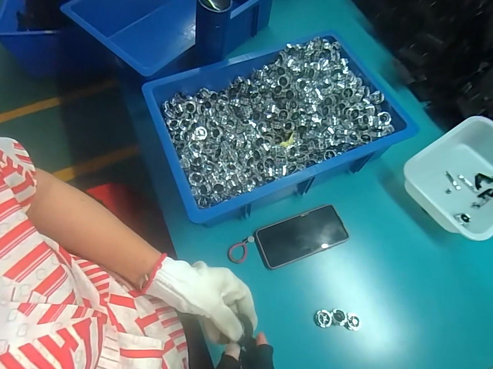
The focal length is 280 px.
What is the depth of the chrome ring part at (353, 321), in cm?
46.9
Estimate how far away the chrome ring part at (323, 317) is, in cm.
48.0
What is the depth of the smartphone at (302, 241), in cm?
53.4
